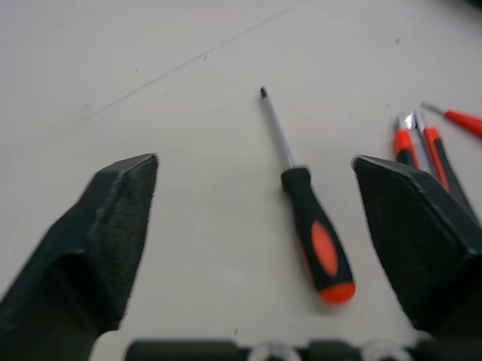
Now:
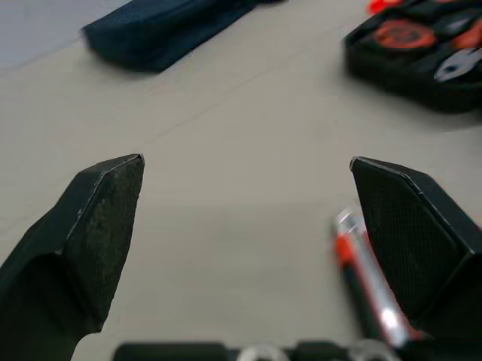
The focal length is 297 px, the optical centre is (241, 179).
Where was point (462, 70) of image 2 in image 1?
out of view
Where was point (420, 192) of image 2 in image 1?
on the gripper
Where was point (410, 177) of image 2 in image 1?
on the gripper
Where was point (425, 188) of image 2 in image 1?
on the gripper
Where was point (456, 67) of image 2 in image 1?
out of view
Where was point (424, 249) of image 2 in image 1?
on the gripper
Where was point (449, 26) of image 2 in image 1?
out of view
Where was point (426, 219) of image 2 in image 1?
on the gripper
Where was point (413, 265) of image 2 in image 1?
on the gripper
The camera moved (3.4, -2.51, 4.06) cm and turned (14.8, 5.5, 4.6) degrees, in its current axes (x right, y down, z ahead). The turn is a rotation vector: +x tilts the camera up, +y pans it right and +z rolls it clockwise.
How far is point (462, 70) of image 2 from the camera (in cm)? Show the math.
Same point in image 1: out of view, so can't triangulate
Depth by eye ~ 26.0 cm
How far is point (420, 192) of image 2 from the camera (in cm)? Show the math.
Same point in image 1: it moves with the camera, so can't triangulate
Depth by eye ~ 6.7 cm
